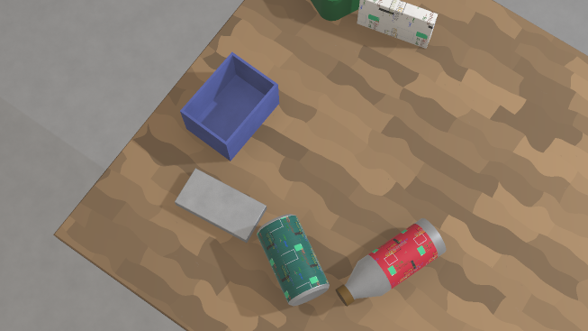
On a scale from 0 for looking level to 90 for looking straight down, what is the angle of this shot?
70 deg.
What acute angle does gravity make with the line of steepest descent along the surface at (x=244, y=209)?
90 deg.
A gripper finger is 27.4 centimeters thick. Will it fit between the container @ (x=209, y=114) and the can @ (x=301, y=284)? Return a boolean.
False
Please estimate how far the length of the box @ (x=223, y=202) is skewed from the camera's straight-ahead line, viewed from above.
60 deg.
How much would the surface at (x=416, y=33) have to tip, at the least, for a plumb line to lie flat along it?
0 deg.
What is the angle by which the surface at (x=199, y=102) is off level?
90 deg.
